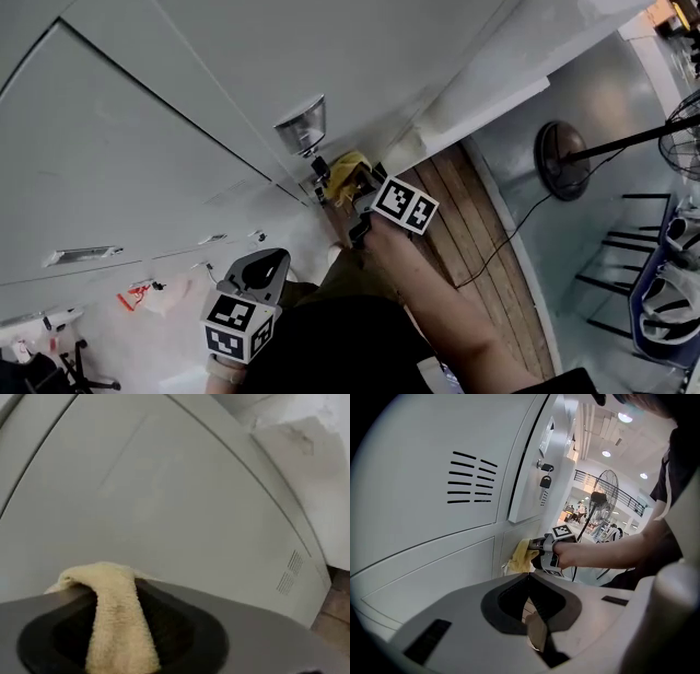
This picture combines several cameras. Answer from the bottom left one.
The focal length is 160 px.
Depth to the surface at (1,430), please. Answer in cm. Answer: 4.9 cm.
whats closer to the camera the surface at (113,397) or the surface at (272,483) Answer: The surface at (113,397).
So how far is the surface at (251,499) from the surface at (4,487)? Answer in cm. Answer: 19.8 cm.
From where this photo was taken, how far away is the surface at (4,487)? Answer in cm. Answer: 6.0 cm.
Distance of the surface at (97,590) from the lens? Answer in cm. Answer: 8.9 cm.
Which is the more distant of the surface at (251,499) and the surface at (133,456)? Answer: The surface at (251,499).
